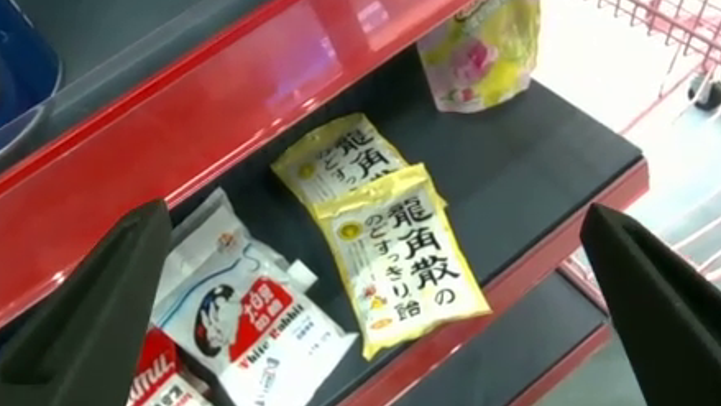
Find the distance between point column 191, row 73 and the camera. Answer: Close to 18.4 cm.
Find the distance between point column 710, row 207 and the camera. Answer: Close to 108.9 cm.
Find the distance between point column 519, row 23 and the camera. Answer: Close to 64.4 cm.
